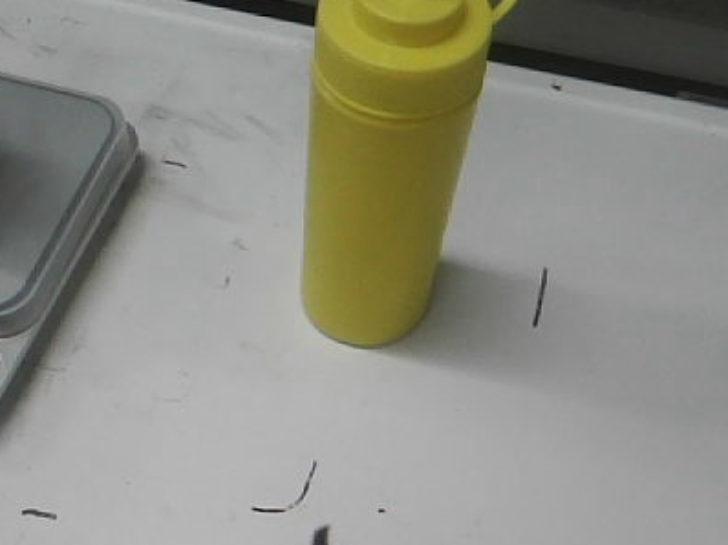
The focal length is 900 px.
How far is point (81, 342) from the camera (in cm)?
43.6
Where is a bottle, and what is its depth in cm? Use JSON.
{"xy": [401, 37], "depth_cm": 29.9}
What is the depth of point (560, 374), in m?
0.436
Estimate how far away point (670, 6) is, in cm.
48.3
